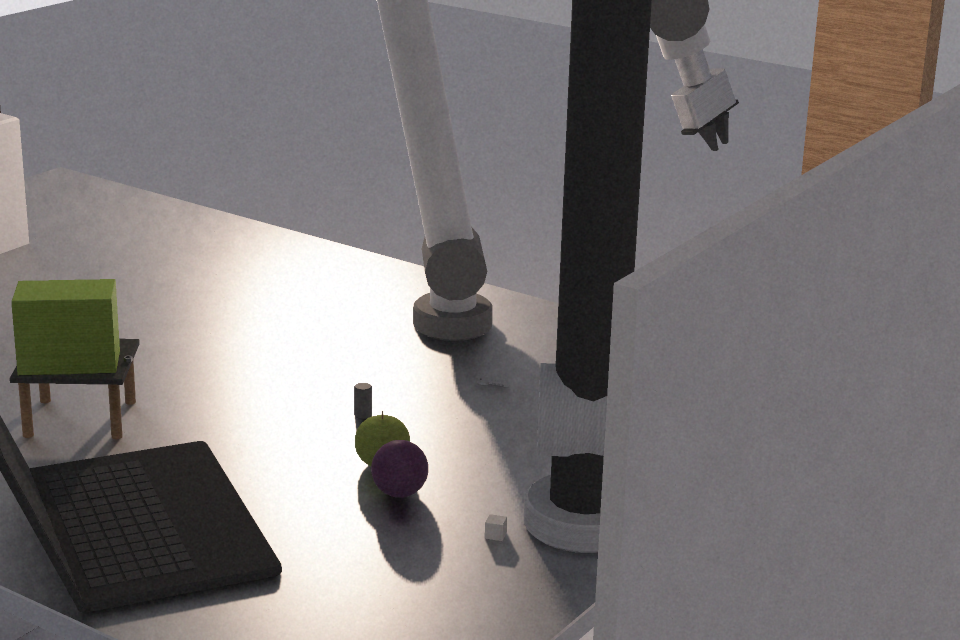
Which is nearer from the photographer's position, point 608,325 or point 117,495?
point 608,325

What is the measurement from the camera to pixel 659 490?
1360 mm

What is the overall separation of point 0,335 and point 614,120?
1076 mm

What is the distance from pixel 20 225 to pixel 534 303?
0.829 meters

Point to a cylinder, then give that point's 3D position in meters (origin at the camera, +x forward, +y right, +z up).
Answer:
(363, 400), at (2.210, -0.147, -0.102)

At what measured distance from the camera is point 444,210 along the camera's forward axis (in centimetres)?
240.3

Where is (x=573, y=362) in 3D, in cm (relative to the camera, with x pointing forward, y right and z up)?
(187.2, 10.0, -4.6)

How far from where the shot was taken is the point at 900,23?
4.007m

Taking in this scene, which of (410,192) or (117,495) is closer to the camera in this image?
(117,495)

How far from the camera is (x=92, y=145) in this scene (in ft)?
18.250

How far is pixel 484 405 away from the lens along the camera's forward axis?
226.7 centimetres

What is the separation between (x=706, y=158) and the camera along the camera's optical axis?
559.6 centimetres

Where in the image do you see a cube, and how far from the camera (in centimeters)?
(495, 527), 194.1 centimeters

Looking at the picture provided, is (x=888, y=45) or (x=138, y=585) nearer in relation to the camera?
(x=138, y=585)

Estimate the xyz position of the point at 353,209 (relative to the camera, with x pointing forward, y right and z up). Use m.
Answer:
(5.056, -0.366, 0.320)

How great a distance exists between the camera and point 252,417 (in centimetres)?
221.8

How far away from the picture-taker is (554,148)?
18.555 feet

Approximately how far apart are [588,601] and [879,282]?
17.97 inches

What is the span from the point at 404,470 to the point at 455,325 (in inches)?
18.97
